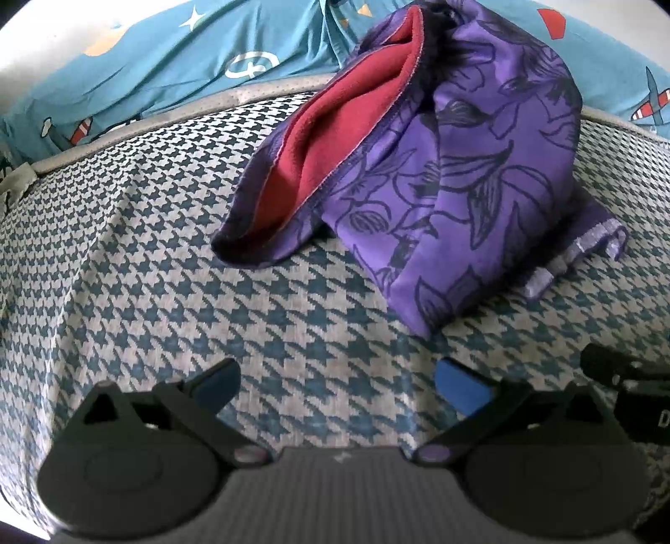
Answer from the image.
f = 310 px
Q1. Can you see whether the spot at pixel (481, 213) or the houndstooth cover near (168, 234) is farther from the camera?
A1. My answer is the houndstooth cover near (168, 234).

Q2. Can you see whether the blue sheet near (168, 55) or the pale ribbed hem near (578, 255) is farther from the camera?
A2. My answer is the blue sheet.

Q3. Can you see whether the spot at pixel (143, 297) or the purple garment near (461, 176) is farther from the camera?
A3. My answer is the spot at pixel (143, 297).

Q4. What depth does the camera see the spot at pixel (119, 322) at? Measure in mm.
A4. Around 202 millimeters.

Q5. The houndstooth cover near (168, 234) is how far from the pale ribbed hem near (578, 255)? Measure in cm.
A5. Approximately 34.9 centimeters.

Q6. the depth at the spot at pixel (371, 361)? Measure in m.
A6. Maybe 0.179 meters.

